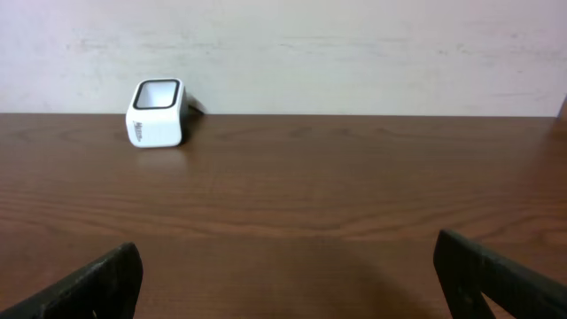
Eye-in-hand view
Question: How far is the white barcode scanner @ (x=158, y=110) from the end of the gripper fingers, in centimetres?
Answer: approx 43.8 centimetres

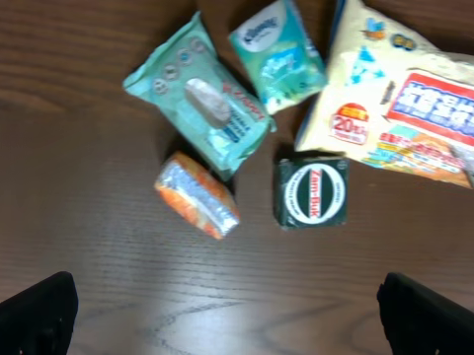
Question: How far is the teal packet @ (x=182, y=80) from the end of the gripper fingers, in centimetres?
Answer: approx 18.9 centimetres

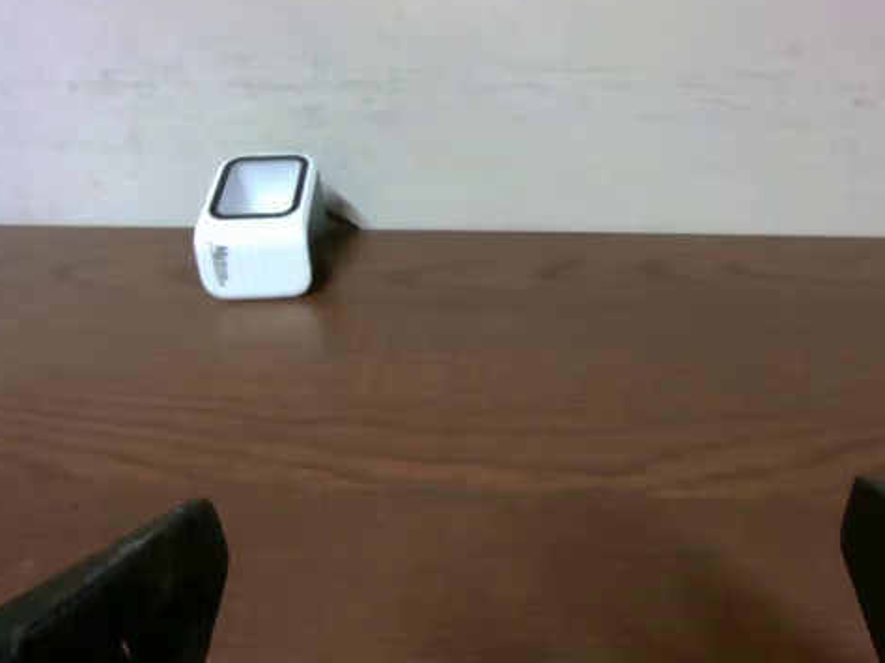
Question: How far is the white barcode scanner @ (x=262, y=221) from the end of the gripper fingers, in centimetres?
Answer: approx 43.9 centimetres

